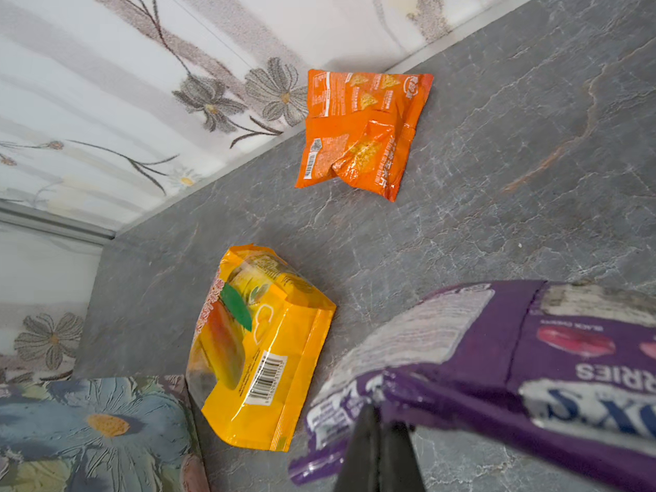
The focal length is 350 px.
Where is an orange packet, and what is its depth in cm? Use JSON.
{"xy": [364, 109], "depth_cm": 36.0}
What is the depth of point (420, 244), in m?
0.33
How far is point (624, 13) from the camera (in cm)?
28.6
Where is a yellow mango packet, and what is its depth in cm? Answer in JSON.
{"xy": [263, 323], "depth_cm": 33.2}
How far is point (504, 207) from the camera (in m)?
0.29
